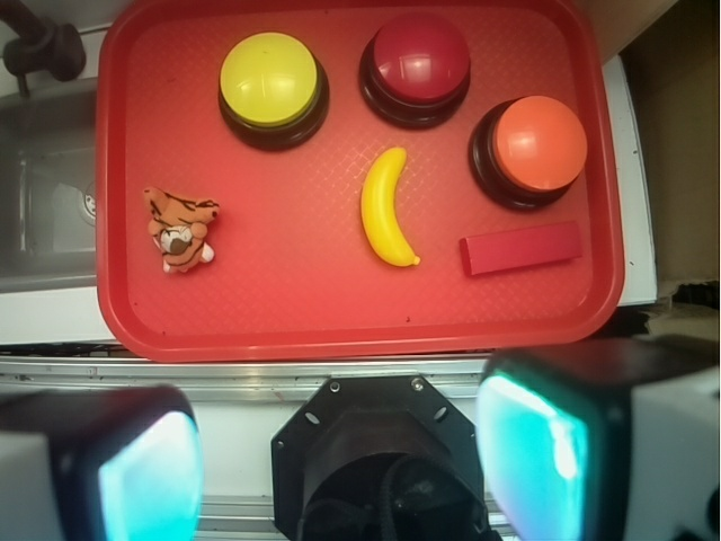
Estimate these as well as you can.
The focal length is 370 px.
Input: Splitting the image with a vertical line between the red button at pixel (x=416, y=61) and the orange button at pixel (x=535, y=145), is the orange button at pixel (x=535, y=145) in the left or right part? Answer in JSON.
Output: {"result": "right"}
Input: If someone viewed this photo upside down, would the red button at pixel (x=416, y=61) look lower than the plush tiger to them? Answer in JSON.
Output: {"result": "yes"}
Input: Suppose the photo is turned upside down. Does the orange button at pixel (x=535, y=145) end up nearer the bottom than the red button at pixel (x=416, y=61)? Answer in JSON.
Output: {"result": "no"}
Input: Suppose something hits the red button at pixel (x=416, y=61) on the side opposite the plush tiger. Does the red button at pixel (x=416, y=61) move left or right in the image? Answer in JSON.
Output: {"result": "left"}
